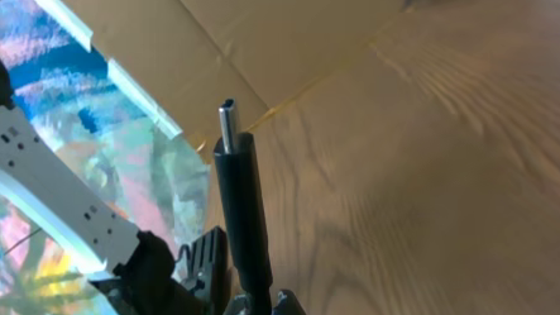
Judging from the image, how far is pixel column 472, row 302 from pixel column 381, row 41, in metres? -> 0.665 m
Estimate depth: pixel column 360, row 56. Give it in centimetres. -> 89.9 cm
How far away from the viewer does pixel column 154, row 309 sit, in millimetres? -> 454 mm
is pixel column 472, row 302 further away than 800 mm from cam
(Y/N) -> N
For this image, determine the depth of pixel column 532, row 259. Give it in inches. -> 13.2 in
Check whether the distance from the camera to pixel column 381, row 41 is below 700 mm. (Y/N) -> N
